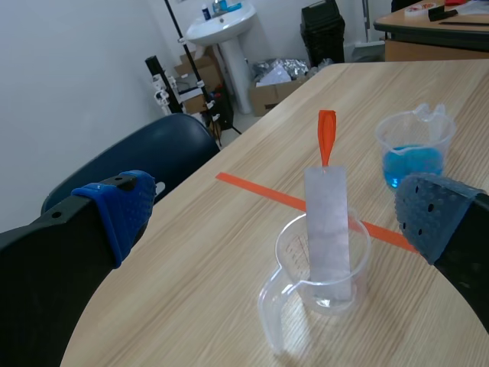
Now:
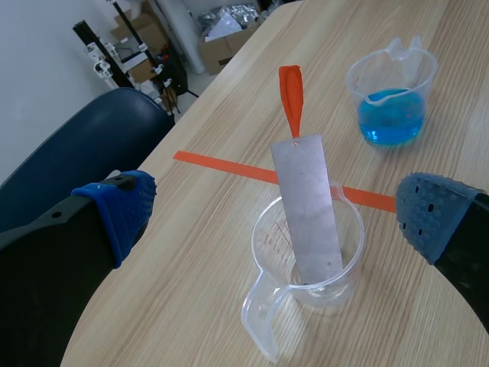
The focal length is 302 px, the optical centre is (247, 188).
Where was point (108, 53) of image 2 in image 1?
[169, 85]
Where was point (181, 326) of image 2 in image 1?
[200, 315]
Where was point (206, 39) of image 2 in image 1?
[257, 84]
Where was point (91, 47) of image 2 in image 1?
[156, 78]
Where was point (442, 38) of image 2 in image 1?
[470, 110]
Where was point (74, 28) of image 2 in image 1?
[146, 61]
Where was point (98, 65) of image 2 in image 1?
[158, 93]
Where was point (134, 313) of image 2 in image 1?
[161, 298]
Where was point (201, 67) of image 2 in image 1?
[248, 108]
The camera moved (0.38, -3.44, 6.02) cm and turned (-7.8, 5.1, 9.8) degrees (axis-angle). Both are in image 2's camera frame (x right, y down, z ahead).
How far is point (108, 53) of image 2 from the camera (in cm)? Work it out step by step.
Same point in image 1: (169, 85)
Lens distortion: small
With the camera's turn undone = (169, 85) rotated by (7.8, -5.1, -9.8) degrees = (113, 52)
Shift in x = 113 - 108 = 5 px, too small to triangulate
Depth by eye ≈ 166.9 cm
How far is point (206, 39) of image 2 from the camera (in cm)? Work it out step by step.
Same point in image 1: (257, 84)
Lens distortion: small
With the camera's turn undone = (257, 84) rotated by (7.8, -5.1, -9.8) degrees = (207, 37)
Shift in y = 37 - 39 = -2 px, too small to triangulate
Depth by eye ≈ 215.5 cm
